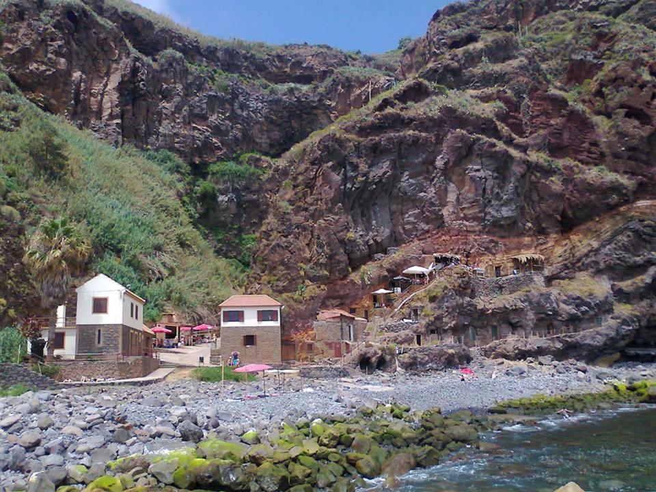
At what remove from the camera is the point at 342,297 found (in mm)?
53281

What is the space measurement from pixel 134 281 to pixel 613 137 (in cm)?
5211

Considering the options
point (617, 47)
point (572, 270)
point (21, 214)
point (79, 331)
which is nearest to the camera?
point (79, 331)

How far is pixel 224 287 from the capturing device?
59.2 metres

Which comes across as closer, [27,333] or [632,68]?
[27,333]

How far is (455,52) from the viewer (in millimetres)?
68812

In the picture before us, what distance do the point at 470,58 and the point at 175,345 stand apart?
47154 mm

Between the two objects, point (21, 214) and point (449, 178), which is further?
point (449, 178)

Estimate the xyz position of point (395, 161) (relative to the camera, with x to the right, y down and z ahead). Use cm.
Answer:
(695, -871, 5888)

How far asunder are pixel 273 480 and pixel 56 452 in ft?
22.9

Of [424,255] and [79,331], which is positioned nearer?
[79,331]

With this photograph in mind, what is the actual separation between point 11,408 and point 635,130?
63.8 m

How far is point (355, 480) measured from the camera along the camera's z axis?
18672 mm

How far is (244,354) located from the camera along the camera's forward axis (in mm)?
41312

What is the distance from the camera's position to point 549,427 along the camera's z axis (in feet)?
91.9

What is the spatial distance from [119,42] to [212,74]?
41.2 ft

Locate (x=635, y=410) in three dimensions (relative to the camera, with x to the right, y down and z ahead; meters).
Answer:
(17.80, 9.50, 32.97)

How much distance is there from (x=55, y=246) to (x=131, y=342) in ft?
27.1

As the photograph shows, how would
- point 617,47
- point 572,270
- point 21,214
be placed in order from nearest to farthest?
point 21,214
point 572,270
point 617,47

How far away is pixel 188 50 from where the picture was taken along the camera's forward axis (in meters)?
77.8

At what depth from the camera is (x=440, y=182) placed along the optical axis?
60.0 metres

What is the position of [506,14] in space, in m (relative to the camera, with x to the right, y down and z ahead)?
(23.73, -30.92, 76.00)

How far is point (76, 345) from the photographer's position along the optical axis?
34344mm
